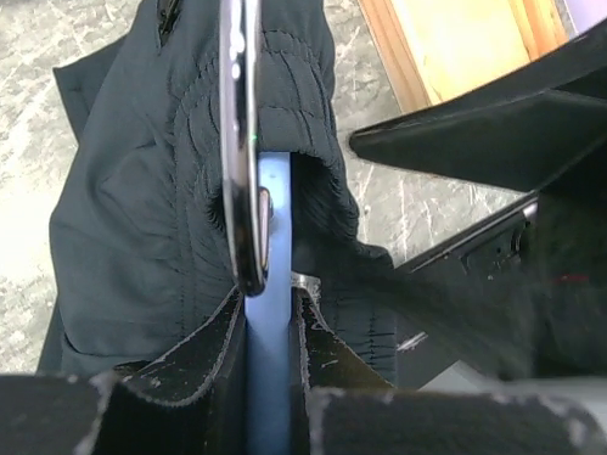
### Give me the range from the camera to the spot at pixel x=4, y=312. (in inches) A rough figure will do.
15 inches

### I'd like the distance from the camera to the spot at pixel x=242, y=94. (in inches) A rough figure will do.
3 inches

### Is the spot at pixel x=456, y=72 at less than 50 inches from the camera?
yes

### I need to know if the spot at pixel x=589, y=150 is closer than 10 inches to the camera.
yes

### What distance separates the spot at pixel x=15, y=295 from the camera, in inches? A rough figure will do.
15 inches

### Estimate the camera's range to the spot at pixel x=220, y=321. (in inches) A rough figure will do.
4 inches

